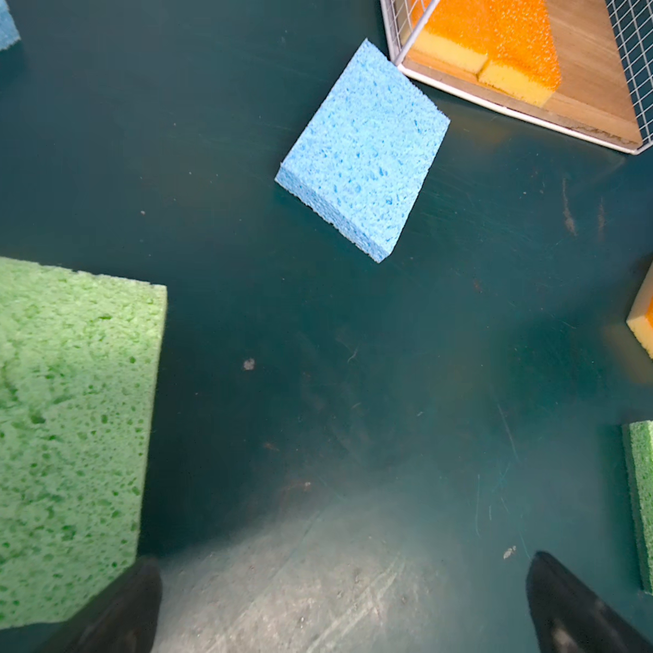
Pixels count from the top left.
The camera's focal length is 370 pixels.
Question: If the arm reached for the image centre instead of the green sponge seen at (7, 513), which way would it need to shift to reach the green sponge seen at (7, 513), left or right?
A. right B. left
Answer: B

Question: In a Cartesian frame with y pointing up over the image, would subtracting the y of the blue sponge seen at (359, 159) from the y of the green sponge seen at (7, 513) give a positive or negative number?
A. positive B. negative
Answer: B

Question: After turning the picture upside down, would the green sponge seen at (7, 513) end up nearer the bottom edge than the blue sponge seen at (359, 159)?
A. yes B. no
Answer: B

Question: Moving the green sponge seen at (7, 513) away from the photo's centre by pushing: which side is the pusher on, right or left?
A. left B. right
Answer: B

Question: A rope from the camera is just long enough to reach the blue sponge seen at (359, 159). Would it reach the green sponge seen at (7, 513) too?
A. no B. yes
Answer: B

